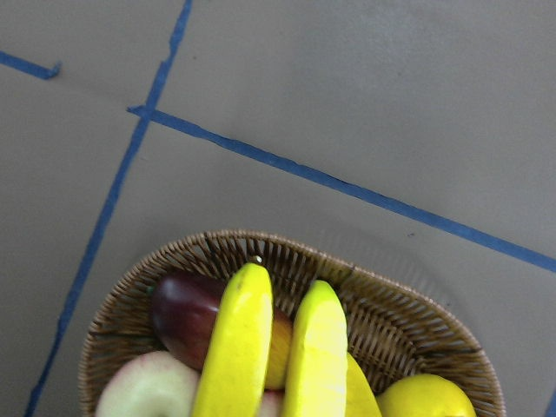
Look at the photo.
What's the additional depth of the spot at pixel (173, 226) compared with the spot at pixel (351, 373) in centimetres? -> 6.2cm.
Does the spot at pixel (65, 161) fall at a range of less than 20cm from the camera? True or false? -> False.
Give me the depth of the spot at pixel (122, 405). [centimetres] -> 25.9cm.
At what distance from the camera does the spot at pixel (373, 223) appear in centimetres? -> 33.0cm.
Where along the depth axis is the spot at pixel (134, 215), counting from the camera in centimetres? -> 33.9cm.
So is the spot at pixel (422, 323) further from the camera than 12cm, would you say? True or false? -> True.
